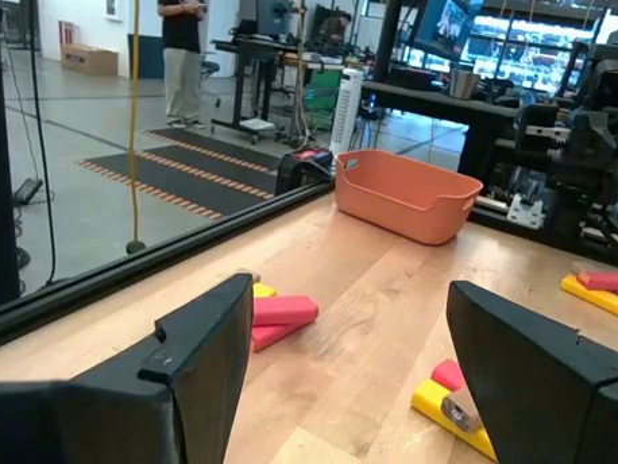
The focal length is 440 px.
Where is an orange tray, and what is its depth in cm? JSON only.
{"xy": [387, 176], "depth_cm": 74.3}
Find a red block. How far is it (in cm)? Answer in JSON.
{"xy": [288, 309], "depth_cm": 35.7}
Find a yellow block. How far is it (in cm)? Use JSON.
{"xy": [611, 302], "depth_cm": 50.1}
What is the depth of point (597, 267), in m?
0.629
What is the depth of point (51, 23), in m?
5.454
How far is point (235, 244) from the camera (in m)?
0.510
